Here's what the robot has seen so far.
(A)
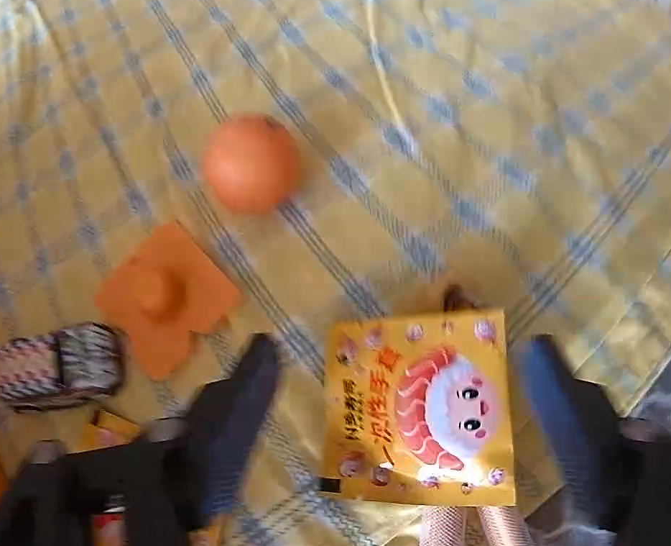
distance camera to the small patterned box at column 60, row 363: 144 millimetres
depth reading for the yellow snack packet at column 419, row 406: 126 millimetres
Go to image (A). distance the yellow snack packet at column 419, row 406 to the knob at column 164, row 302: 100 millimetres
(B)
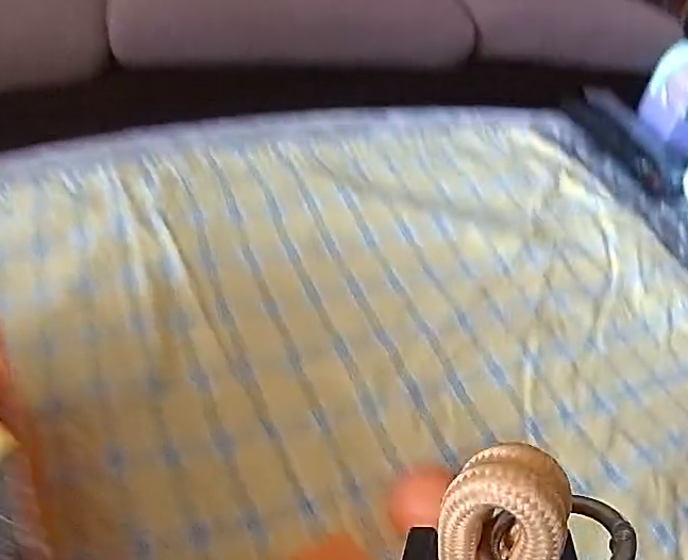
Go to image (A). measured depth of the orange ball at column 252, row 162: 155 millimetres
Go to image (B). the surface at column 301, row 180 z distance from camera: 516 millimetres
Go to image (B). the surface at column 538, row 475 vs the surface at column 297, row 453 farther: The surface at column 297, row 453
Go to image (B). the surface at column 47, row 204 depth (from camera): 457 millimetres
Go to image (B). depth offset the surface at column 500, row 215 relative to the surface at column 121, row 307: 139 millimetres
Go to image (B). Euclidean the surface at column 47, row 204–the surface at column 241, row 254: 163 millimetres
